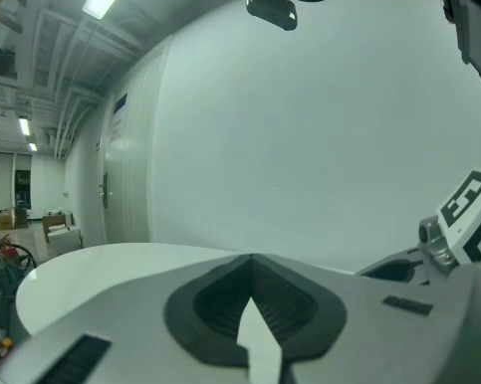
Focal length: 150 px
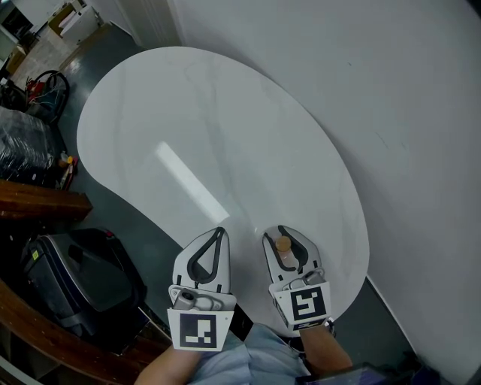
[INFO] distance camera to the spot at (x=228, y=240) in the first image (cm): 53
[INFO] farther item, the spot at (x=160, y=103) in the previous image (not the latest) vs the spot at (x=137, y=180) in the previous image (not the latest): spot at (x=137, y=180) in the previous image (not the latest)
